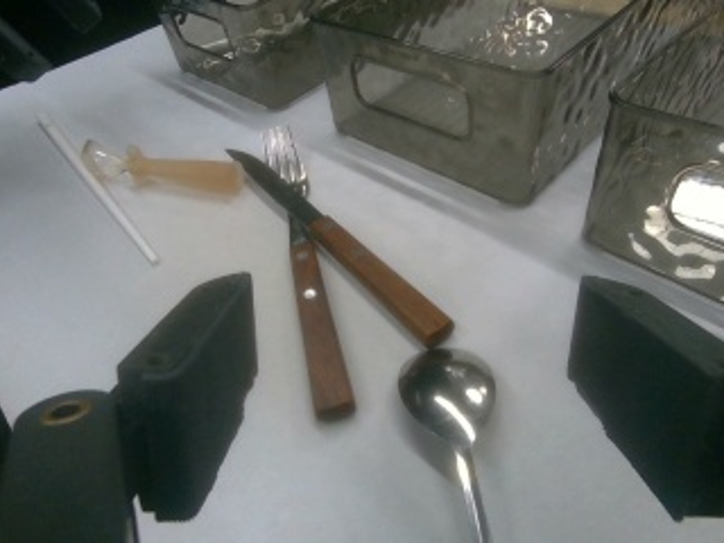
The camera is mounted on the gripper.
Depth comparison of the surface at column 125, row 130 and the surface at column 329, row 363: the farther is the surface at column 125, row 130.
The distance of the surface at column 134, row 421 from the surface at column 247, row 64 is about 34.2 cm.
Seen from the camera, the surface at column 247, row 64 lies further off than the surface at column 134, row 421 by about 29.1 cm.
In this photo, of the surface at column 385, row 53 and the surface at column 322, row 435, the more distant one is the surface at column 385, row 53.
